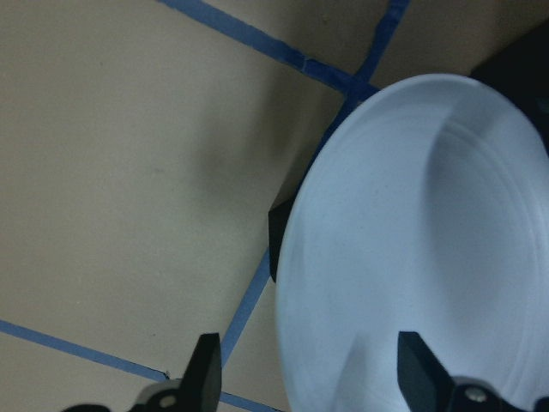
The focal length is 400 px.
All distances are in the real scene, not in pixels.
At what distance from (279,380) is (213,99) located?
20.2cm

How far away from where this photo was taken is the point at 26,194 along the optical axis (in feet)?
0.765

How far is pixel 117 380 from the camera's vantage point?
28.4 cm

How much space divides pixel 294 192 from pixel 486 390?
0.151 m

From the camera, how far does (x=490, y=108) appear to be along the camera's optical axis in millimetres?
189

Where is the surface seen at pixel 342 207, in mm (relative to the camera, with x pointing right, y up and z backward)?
(30, 0, -182)

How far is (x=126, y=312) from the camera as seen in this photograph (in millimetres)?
265

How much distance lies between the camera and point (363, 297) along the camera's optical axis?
7.71 inches

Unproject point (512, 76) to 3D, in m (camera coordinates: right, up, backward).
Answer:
(0.122, 0.068, -0.205)

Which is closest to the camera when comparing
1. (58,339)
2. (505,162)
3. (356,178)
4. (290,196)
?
(356,178)

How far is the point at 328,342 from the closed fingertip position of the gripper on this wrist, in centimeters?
2.6

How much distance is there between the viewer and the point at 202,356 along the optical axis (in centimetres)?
13.3

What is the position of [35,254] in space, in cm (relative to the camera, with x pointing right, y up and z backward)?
(-15.0, -2.9, -24.7)

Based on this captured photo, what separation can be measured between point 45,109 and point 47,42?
0.114 ft

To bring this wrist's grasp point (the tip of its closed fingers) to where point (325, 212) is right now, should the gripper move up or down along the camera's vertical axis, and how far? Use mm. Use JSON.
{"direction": "up", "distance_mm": 55}

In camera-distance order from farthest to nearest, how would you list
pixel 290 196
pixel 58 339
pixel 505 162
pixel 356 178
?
1. pixel 58 339
2. pixel 290 196
3. pixel 505 162
4. pixel 356 178

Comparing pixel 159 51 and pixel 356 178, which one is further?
pixel 159 51

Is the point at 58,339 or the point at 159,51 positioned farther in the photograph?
the point at 58,339

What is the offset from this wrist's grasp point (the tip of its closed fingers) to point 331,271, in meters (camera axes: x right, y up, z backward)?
(0.013, 0.028, -0.025)

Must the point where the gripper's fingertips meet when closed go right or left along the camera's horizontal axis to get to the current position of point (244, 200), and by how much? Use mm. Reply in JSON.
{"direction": "left", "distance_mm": 32}

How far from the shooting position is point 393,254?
0.661ft

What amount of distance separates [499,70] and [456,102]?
0.048m

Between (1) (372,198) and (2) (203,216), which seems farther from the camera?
(2) (203,216)

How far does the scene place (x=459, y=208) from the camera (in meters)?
0.211

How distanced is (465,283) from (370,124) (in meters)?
0.112

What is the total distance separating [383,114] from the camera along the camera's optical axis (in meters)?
0.172

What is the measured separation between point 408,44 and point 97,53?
164mm
